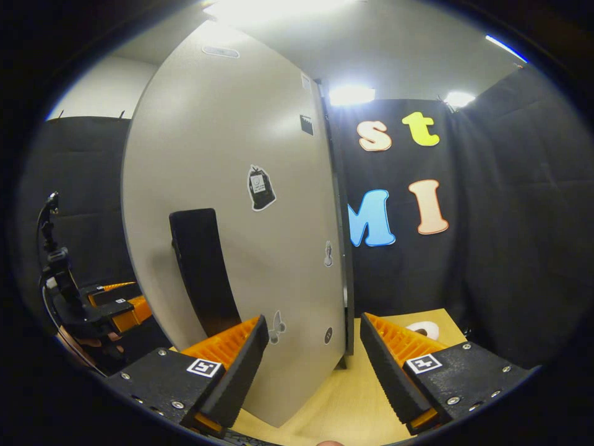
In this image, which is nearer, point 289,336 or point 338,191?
point 289,336

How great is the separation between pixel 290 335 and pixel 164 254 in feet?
0.664

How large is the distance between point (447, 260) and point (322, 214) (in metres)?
0.810

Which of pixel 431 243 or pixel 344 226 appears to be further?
pixel 431 243

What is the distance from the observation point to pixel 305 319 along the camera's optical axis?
0.262 metres

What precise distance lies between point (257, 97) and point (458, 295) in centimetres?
114.4

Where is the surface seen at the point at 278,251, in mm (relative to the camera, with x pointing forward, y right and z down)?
(224, -21, 37)

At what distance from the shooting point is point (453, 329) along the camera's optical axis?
46.4 cm

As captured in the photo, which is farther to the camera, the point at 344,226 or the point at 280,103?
the point at 344,226

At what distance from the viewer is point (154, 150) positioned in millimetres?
103

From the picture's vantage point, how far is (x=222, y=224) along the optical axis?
15.8cm

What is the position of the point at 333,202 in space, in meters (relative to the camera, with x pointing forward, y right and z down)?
(0.379, 0.071, -0.045)

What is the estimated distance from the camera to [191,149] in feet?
0.430

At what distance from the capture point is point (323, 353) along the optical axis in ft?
1.007

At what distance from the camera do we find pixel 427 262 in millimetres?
769

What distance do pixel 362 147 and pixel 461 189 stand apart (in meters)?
0.601

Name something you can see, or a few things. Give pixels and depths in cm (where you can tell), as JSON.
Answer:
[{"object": "pale coaster", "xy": [427, 326], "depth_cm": 43.5}, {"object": "cabinet door", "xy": [236, 186], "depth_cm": 17.5}, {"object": "table", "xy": [341, 402]}]

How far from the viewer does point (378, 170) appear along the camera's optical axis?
3.064 ft
